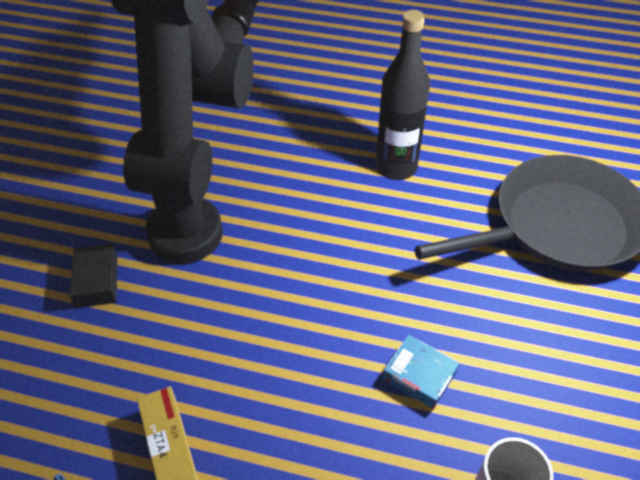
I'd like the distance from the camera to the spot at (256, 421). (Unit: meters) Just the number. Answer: 0.916
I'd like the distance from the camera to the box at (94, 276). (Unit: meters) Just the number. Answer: 1.028
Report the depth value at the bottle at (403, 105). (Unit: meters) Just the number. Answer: 1.069
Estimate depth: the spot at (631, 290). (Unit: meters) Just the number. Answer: 1.048
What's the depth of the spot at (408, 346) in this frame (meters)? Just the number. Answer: 0.956
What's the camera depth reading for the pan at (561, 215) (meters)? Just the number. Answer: 1.139
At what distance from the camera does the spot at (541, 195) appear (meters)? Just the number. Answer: 1.168
